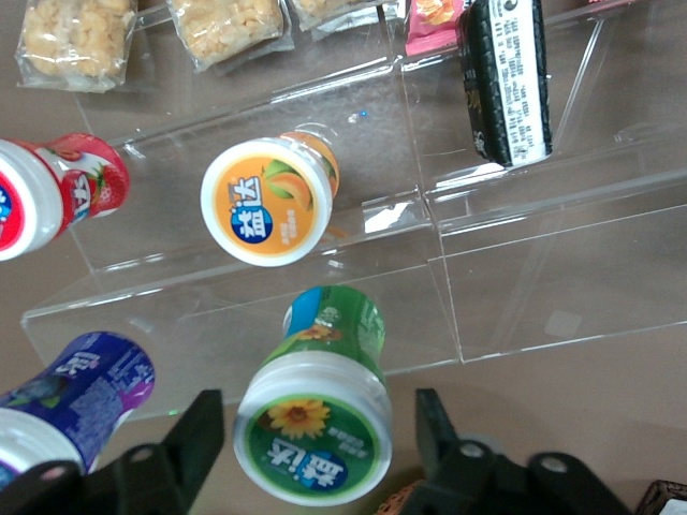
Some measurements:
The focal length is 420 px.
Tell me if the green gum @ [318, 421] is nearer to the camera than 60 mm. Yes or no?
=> no
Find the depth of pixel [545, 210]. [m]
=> 0.193 m
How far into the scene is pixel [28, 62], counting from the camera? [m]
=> 0.270 m
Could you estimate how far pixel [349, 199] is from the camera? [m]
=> 0.339 m
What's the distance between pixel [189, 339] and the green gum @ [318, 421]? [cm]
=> 11.9 cm
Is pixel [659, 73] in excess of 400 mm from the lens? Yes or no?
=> no
